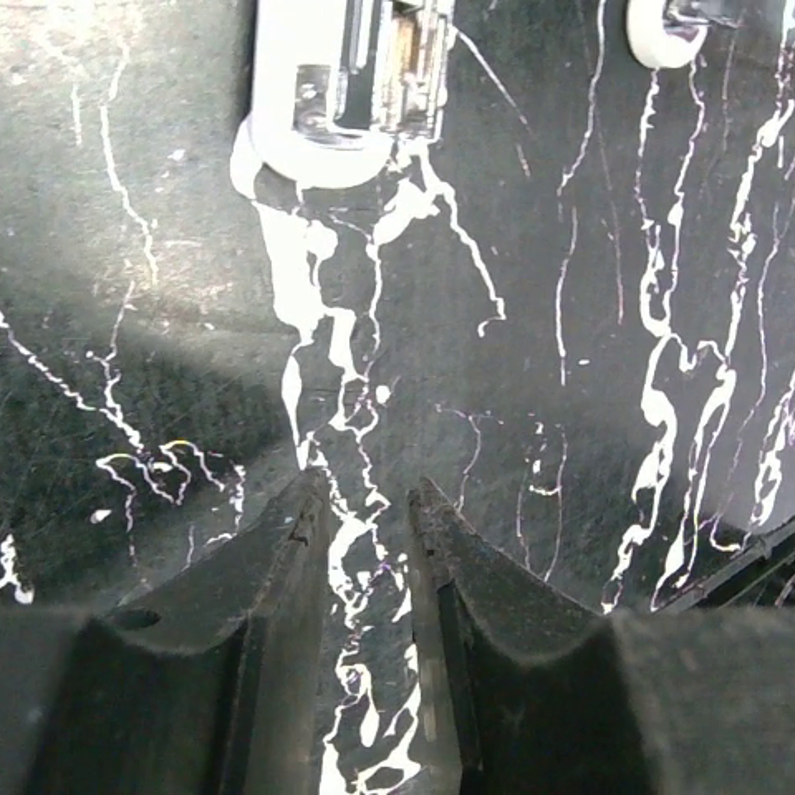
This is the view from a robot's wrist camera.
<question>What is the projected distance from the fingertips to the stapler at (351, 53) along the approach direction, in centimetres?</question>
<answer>Roughly 6 centimetres.</answer>
